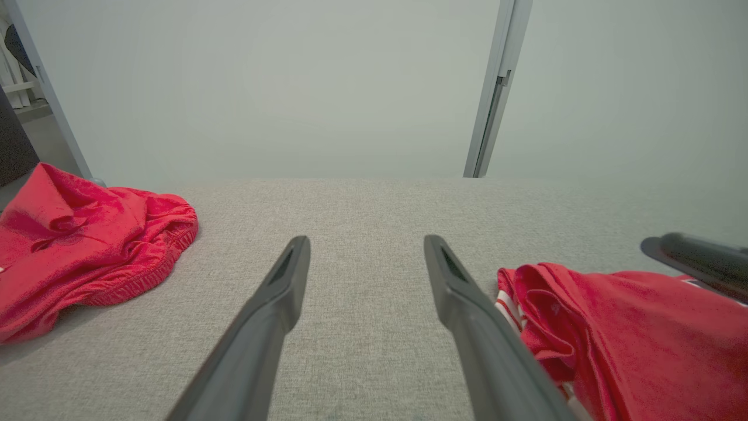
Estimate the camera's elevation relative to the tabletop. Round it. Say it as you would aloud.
Eighteen centimetres.

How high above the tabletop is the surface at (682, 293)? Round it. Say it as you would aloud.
Five centimetres.

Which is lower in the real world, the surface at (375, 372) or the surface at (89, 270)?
The surface at (375, 372).

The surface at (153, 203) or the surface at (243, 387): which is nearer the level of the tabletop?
The surface at (153, 203).

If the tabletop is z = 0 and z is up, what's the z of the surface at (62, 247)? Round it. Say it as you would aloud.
Four centimetres.

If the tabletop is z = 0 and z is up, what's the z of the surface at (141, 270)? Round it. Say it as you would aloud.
Two centimetres.

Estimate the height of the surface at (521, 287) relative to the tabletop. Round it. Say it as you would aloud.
Four centimetres.

